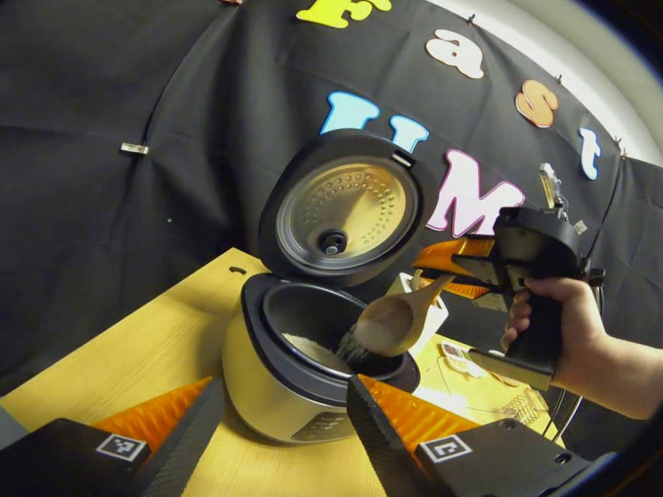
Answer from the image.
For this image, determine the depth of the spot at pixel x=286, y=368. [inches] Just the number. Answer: 9.3
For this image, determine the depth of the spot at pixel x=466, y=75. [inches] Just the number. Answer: 29.2
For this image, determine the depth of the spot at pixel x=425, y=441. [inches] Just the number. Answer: 3.0
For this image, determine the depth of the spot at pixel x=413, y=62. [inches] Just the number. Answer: 28.7
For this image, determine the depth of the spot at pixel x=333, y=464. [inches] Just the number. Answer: 10.5
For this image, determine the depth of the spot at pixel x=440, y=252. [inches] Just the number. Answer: 14.9
